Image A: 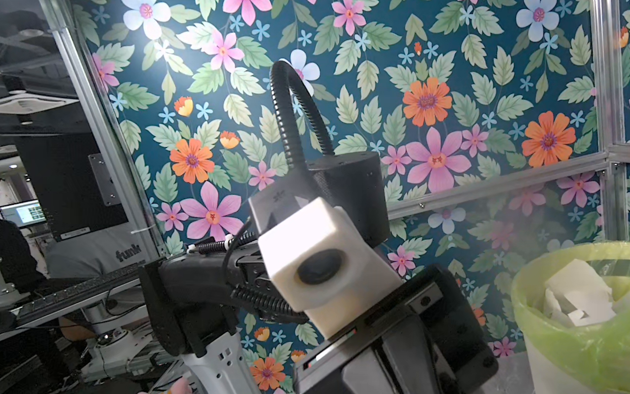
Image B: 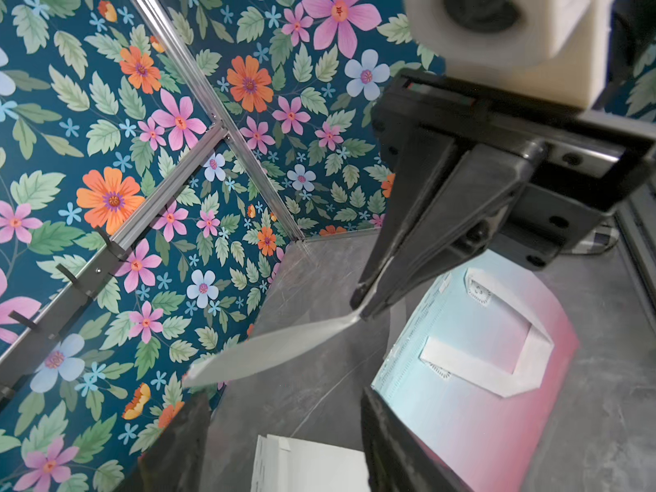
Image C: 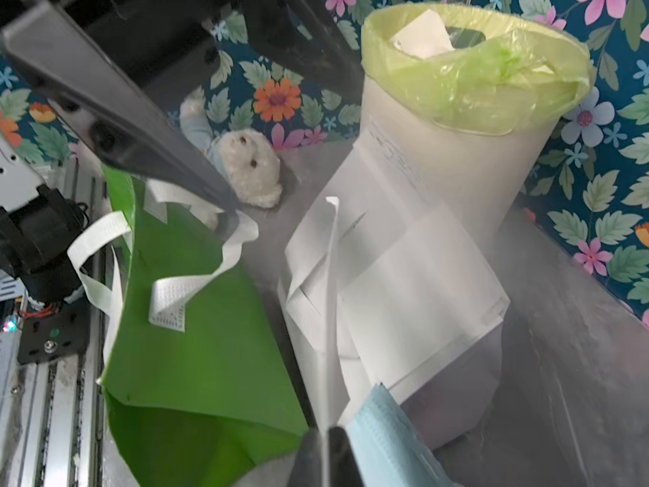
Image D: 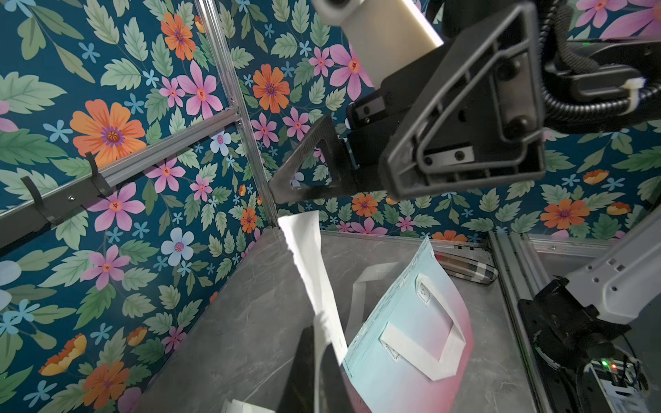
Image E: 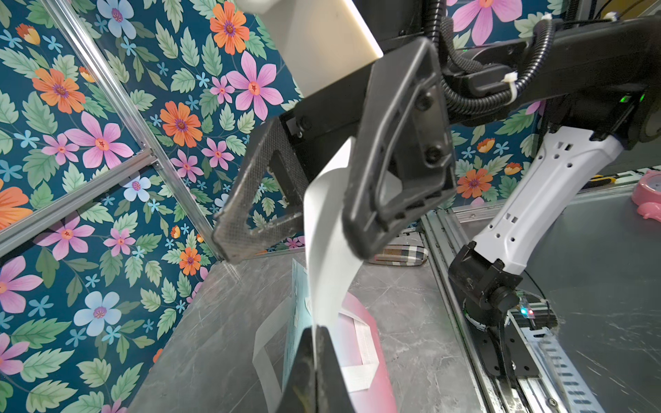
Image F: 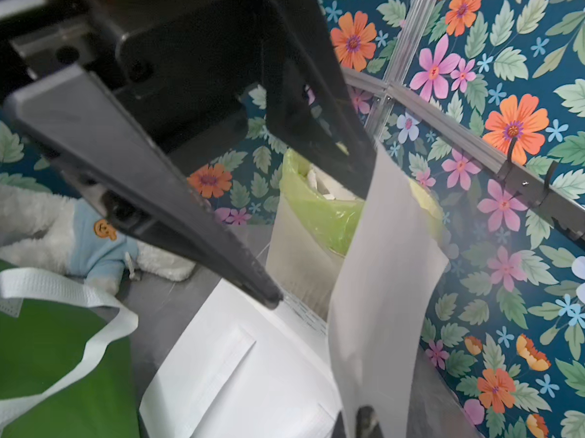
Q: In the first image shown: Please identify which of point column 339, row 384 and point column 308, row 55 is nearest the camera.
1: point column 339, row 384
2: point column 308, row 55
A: 1
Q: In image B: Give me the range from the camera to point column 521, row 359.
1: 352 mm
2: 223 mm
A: 1
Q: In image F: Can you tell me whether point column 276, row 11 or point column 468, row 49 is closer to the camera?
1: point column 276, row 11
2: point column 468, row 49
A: 1
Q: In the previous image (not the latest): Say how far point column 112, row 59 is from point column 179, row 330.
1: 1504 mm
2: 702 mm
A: 2
